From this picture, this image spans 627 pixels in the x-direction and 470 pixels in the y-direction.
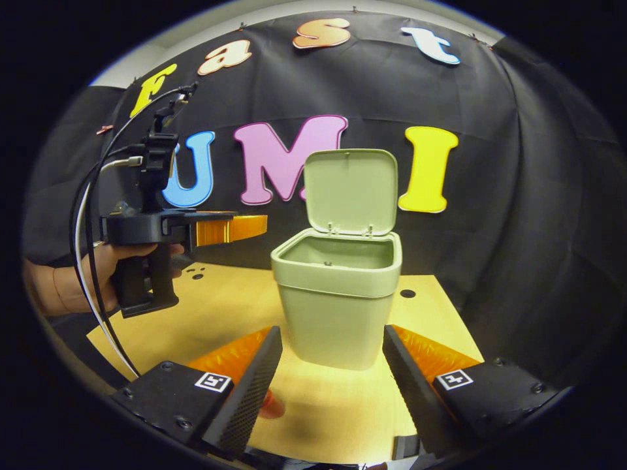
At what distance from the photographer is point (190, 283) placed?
73.5cm

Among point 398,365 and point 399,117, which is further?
point 399,117

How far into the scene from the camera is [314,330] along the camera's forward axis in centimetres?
33.4

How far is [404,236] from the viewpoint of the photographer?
641 mm

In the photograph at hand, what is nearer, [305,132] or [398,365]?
[398,365]

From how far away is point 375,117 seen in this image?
0.480 metres

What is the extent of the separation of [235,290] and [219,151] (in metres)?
0.555

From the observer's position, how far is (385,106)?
45.6 cm

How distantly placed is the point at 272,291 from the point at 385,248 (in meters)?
0.434

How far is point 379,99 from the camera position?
0.450 meters

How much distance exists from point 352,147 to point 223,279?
28.23 inches

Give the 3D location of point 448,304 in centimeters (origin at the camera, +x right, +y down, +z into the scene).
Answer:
(41.8, 24.6, 51.8)

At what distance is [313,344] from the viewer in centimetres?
35.1

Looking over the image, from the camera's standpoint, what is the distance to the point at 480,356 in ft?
0.916

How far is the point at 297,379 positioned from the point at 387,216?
437 mm

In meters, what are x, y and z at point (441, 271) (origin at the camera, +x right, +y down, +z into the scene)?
(0.485, 0.157, 0.671)

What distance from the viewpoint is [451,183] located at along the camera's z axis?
512mm

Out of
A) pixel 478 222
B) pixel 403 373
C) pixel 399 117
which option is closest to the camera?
pixel 403 373

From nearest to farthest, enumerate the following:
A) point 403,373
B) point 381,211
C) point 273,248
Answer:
point 403,373
point 381,211
point 273,248

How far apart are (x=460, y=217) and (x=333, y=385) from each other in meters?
0.653

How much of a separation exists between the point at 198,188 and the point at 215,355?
2.406 feet

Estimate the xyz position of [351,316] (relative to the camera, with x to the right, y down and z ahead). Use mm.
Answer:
(57, 142, 292)

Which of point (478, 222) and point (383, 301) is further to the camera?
point (478, 222)
